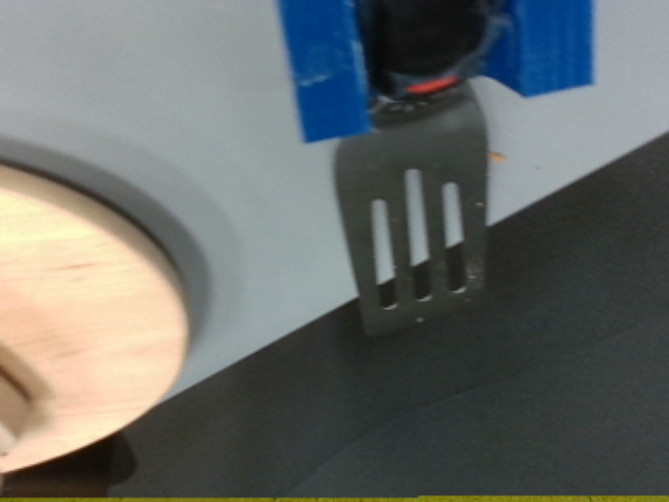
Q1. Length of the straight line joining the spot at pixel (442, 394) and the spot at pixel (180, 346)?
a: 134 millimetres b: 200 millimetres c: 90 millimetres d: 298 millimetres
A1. b

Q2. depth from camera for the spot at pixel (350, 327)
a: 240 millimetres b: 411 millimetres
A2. b

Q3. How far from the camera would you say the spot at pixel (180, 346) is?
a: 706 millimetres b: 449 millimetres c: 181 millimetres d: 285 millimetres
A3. c

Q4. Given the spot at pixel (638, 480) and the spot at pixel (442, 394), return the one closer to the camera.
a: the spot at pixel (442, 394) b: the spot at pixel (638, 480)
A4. b

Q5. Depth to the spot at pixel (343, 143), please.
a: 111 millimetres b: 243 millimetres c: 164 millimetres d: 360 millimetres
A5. c

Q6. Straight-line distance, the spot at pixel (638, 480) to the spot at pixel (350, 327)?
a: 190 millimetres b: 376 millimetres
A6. a

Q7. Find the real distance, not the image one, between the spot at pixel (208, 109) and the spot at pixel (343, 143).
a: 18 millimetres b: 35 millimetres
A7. b

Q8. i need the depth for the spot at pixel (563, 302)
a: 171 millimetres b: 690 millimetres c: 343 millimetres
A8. c

